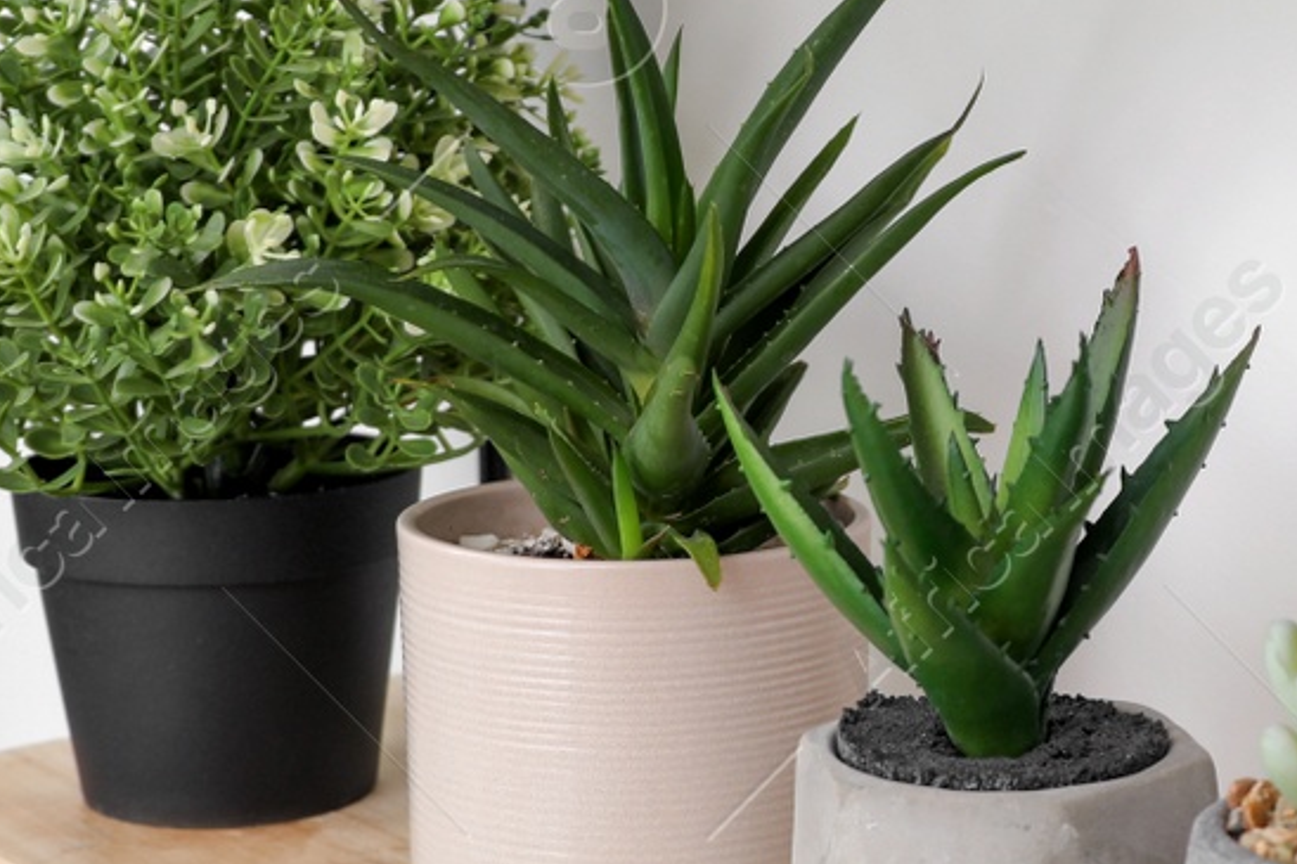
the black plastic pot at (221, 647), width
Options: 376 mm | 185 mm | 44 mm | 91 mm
91 mm
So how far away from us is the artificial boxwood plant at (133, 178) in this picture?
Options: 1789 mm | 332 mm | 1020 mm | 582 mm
1020 mm
